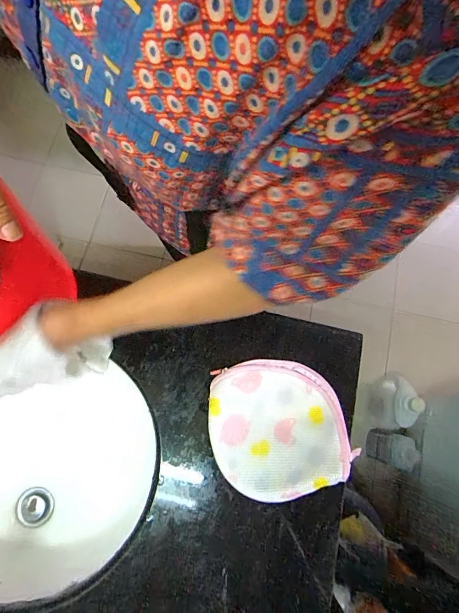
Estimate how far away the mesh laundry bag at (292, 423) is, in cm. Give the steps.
Endpoints: (212, 449), (358, 449)
Real size ≈ 19.7 cm
Size in the image = 358 - 212 = 146 px
Focal length ≈ 350 px
Distance = focal length × real size / size in the image = 350 × 19.7 / 146 = 47.2 cm
